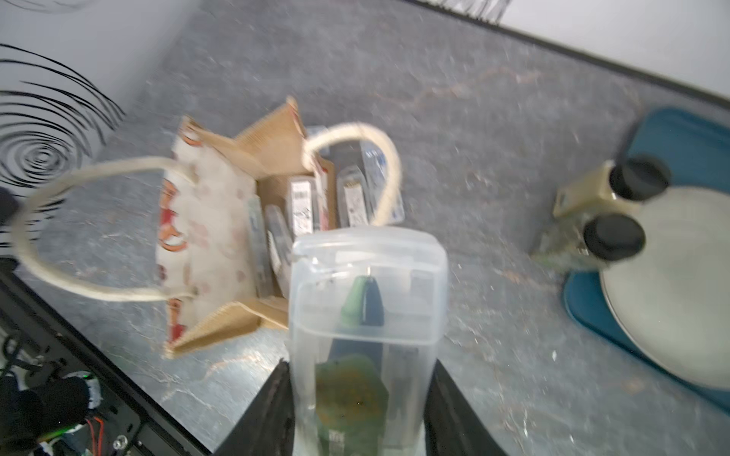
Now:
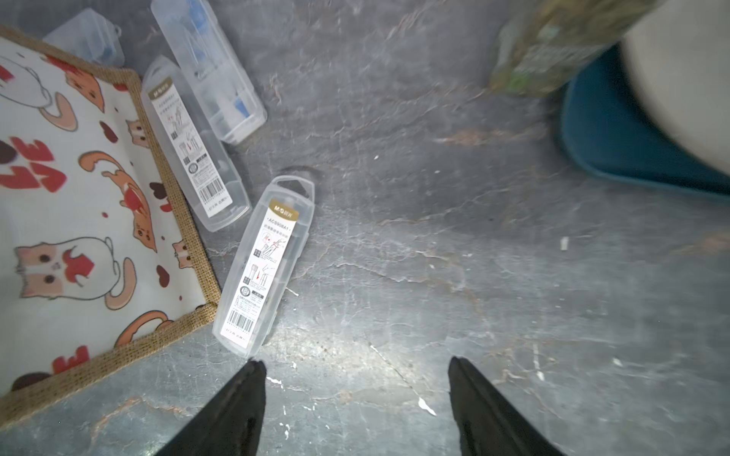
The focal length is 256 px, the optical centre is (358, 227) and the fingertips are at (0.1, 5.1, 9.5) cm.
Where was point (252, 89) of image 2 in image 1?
[402, 205]
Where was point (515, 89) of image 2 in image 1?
[544, 264]
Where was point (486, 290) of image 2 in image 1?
[504, 366]
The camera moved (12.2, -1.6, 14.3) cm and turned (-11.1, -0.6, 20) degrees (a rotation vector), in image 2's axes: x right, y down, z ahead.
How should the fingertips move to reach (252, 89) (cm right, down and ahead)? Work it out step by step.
Match in image 1: (402, 205)
Lens distortion: small
Corrected for the turn = (402, 205) rotated by (11.1, 0.6, -20) degrees = (387, 139)
Shift in x = 387 - 252 = 135 px
Pixels from centre = 387 - 358 = 29 px
Depth = (focal length * move right - pixels from centre * move ahead) / shift = (256 * 12.2 - 29 * 14.3) / 135 = (3123.2 - 414.7) / 135 = 2708.5 / 135 = 20.1 cm
Right of the camera ≈ -8.3 cm
Down from the camera ≈ -10.2 cm
From the fingertips = (right, down, depth) - fingertips = (-8.3, -10.2, 20.1) - (0.1, 5.1, 9.5) = (-8.4, -15.3, 10.6) cm
Between the fingers? no
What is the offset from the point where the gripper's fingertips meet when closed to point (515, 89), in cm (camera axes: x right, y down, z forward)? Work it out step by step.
Match in image 1: (544, 264)
Lens distortion: small, but non-square pixels can throw off triangulation
Estimated depth ≈ 16.6 cm
Right of the camera ≈ 10.2 cm
Down from the camera ≈ -8.4 cm
From the fingertips = (right, down, depth) - fingertips = (10.2, -8.4, 16.6) - (0.1, 5.1, 9.5) = (10.1, -13.5, 7.1) cm
Between the fingers? no
